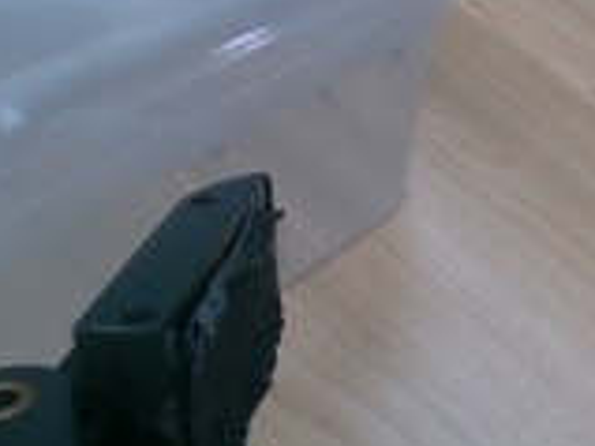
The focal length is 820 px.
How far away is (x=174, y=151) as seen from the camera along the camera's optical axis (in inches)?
7.57

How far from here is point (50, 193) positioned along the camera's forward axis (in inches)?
6.98

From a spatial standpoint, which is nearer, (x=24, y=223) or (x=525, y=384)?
(x=24, y=223)

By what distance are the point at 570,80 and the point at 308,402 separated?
18.1 centimetres

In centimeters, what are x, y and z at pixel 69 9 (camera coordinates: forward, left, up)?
(16.9, 4.4, 4.3)

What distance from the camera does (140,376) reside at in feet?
0.233

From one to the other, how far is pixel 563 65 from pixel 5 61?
248mm

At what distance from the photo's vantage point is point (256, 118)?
0.673 ft

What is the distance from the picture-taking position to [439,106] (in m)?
0.328

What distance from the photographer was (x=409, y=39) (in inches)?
9.08

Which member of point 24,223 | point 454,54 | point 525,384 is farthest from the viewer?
point 454,54

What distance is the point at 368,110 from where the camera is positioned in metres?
0.244

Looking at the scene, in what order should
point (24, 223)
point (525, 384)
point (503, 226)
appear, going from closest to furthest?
1. point (24, 223)
2. point (525, 384)
3. point (503, 226)

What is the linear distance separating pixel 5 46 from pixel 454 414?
16.2 cm

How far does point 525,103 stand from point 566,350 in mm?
114

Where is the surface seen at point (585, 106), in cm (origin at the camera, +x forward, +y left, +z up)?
(32.6, -12.1, 4.9)

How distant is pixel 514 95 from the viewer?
331mm

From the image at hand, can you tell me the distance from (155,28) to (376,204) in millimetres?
124

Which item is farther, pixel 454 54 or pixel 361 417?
pixel 454 54

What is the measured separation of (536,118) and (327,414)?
15.2cm

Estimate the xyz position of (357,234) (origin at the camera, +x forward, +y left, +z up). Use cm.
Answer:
(28.7, -2.2, -0.4)

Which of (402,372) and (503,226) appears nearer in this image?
(402,372)

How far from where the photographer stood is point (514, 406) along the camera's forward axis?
250 millimetres
